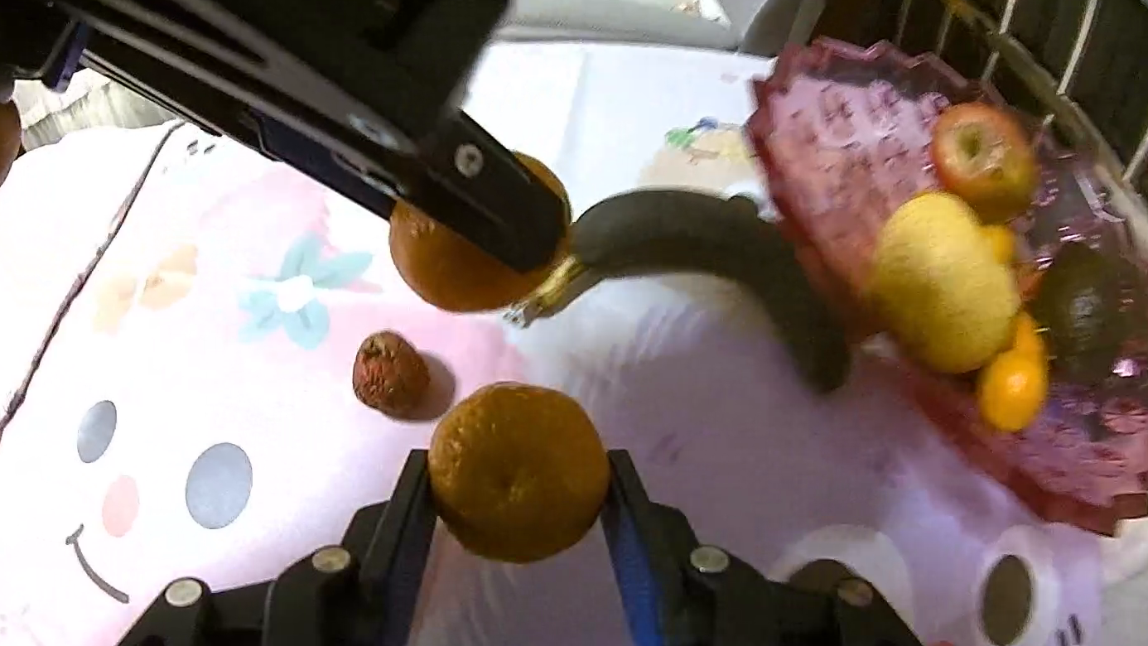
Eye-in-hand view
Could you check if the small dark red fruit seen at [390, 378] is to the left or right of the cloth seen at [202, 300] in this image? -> right
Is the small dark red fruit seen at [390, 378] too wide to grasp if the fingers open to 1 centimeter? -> yes
